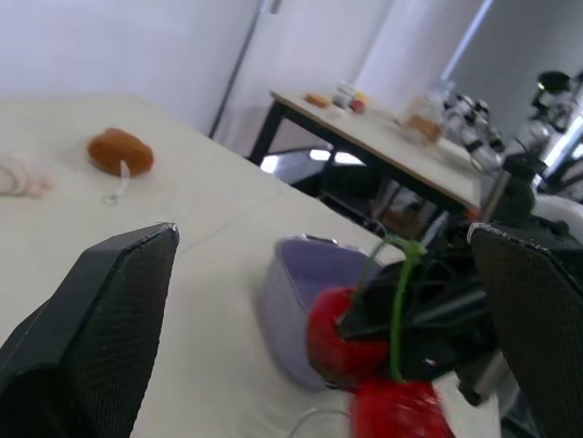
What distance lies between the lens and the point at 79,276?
69mm

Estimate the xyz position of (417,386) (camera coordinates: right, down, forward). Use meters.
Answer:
(0.033, 0.043, 0.112)

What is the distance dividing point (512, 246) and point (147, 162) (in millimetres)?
548

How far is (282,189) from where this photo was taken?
2.570 feet

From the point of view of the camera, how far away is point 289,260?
1.566ft

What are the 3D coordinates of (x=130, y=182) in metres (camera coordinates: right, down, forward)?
(-0.214, -0.049, 0.563)

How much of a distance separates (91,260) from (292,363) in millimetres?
330

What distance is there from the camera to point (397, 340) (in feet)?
0.37

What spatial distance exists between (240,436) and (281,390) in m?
0.07

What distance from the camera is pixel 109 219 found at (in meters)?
0.47

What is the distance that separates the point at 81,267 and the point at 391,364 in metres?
0.08

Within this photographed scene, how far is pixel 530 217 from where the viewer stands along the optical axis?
141 mm

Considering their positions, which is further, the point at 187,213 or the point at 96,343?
the point at 187,213

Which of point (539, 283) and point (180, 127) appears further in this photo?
point (180, 127)

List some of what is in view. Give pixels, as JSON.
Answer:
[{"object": "purple colander", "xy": [301, 275]}]

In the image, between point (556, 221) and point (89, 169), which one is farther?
point (89, 169)

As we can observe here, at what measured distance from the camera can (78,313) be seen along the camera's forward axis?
6.1 centimetres

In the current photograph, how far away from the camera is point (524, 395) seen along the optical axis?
79mm
